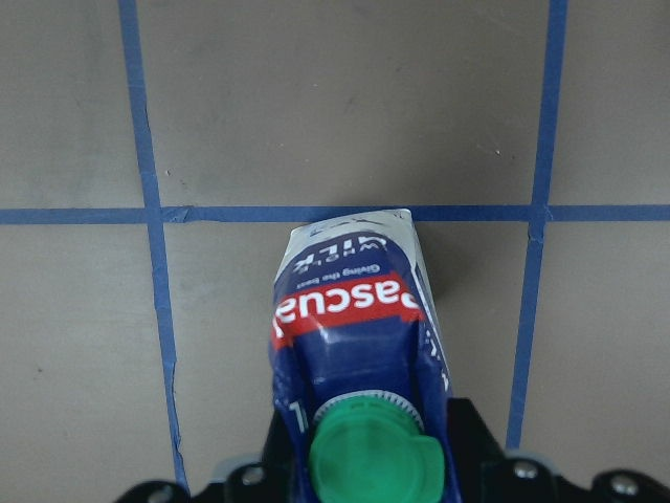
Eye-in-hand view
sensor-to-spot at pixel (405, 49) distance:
27.2 centimeters.
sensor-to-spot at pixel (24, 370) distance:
33.9 centimeters.
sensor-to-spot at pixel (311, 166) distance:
29.2 centimeters.
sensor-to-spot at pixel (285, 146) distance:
28.9 centimeters.
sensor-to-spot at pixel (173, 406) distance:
34.2 centimeters.
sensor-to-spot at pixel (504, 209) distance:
29.5 centimeters.
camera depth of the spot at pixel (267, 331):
32.4 centimeters.
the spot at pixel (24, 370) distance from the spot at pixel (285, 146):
24.5 centimeters.
